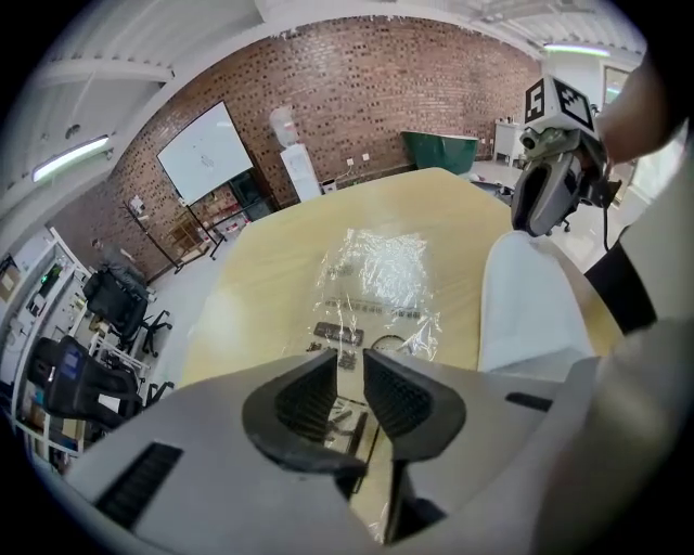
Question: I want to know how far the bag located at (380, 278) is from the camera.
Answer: Close to 0.198 meters.

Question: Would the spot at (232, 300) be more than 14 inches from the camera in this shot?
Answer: No

